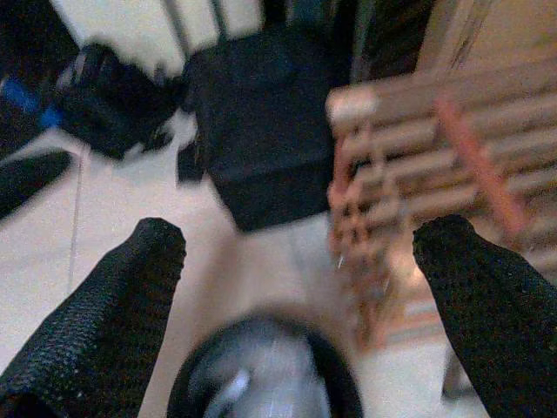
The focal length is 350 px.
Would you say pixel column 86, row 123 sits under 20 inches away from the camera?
No.

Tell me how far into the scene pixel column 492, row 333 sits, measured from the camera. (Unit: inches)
The depth is 2.7 inches.

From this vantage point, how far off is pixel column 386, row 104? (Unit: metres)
Roughly 0.400 metres from the viewpoint.

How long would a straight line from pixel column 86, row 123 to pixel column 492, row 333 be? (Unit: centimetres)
Around 98.1 centimetres, point to point.

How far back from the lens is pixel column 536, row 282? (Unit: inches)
It's 2.6 inches away.

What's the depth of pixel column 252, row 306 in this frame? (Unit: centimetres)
72.3 centimetres, roughly.

